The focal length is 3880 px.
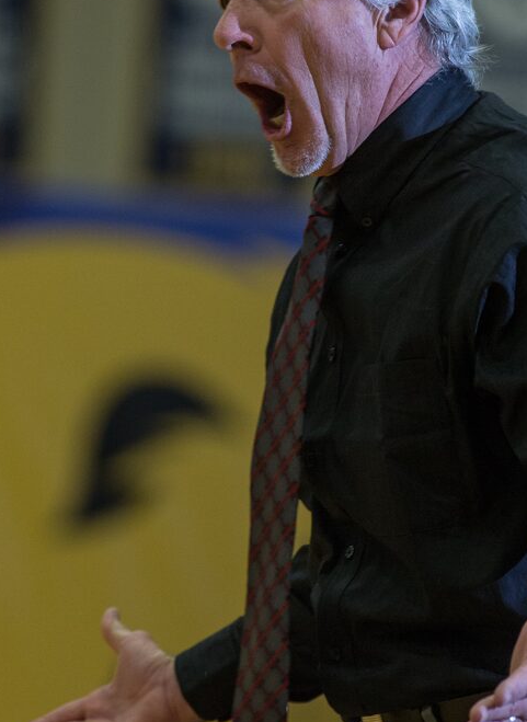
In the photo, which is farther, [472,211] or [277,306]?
[277,306]

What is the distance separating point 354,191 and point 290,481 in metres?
0.31

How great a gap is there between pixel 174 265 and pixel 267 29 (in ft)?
24.3

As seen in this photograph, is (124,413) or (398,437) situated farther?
(124,413)

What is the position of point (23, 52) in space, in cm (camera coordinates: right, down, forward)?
(-117, -151, 1894)

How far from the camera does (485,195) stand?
3.66m

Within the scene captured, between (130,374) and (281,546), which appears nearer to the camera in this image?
(281,546)

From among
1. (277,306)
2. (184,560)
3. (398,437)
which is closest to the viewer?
(398,437)

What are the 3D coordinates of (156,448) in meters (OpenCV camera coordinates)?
(-0.31, 0.26, 11.35)

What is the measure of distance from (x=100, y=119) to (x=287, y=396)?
15.1 metres

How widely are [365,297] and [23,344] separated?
7.47 m

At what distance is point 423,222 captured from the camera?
12.4 feet

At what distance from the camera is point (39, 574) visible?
11039mm

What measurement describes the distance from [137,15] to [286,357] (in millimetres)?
15166

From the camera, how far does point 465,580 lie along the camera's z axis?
3535 mm

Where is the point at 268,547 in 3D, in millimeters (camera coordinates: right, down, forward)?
(6, 192, 4013)

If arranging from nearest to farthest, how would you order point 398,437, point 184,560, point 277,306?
point 398,437
point 277,306
point 184,560

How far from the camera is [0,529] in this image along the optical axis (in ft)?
36.2

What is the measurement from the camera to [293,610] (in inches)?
162

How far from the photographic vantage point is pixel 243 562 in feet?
36.7

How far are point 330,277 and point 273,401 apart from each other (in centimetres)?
14

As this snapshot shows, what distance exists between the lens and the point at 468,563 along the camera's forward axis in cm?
355

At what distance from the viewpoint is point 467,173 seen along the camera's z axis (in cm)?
377
